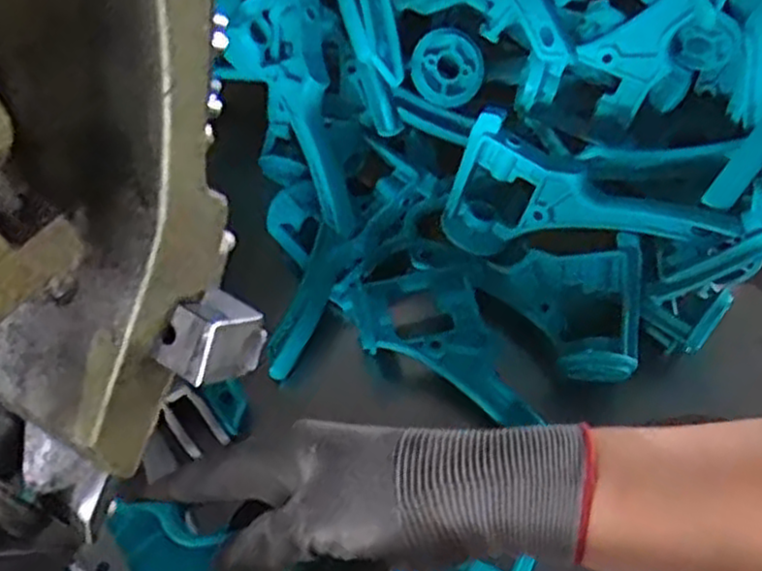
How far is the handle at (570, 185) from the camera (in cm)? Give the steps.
Opposite edges: (474, 123), (736, 238)
Real span ≈ 17.1 cm
Apparent span = √((736 - 474)² + (238 - 123)²) = 286 px
Focal length ≈ 740 px
Distance = focal length × real span / apparent span = 740 × 17.1 / 286 = 44.2 cm
